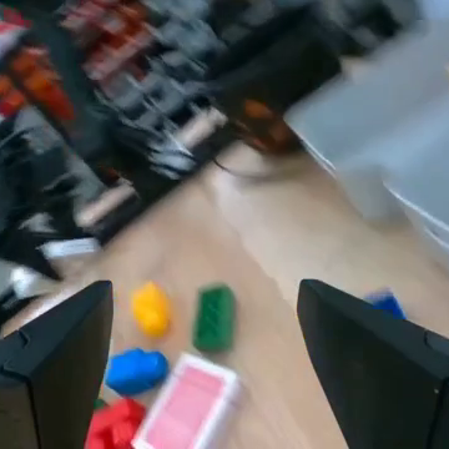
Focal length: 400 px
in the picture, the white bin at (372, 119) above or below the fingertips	above
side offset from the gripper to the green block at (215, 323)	right 0.04 m
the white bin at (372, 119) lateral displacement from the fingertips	right 0.21 m
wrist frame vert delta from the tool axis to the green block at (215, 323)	down 0.16 m
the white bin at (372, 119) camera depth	0.43 m
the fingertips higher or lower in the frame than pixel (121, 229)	lower
